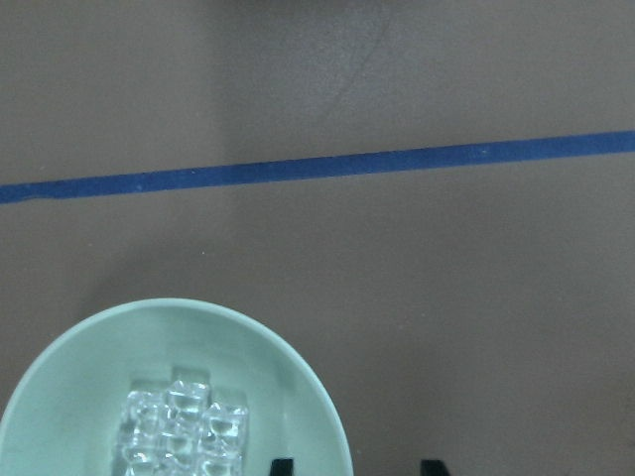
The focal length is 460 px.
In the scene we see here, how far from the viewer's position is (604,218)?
213 millimetres

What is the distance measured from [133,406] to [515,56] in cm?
24.5

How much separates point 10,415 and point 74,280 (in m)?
0.066

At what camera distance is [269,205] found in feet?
0.736

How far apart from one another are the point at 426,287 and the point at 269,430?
100mm

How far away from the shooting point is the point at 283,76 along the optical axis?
8.95 inches

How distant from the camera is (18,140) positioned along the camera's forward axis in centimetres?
23.6

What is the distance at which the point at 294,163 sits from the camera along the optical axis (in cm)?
22.4

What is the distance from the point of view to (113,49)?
23.5 cm

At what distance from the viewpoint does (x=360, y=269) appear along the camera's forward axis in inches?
8.64

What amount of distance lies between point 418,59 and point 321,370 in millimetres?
157

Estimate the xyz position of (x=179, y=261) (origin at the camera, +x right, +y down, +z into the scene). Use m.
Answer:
(-0.069, 0.012, 0.226)

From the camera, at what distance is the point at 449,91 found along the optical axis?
0.221 metres

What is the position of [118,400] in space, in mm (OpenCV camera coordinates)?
(-93, 76, 212)

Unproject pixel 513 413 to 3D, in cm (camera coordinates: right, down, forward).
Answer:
(9.0, 8.1, 21.1)

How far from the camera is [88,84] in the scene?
0.769 ft

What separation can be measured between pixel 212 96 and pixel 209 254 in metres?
0.079

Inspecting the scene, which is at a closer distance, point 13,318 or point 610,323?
point 610,323

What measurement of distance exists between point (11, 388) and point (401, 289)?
0.658ft
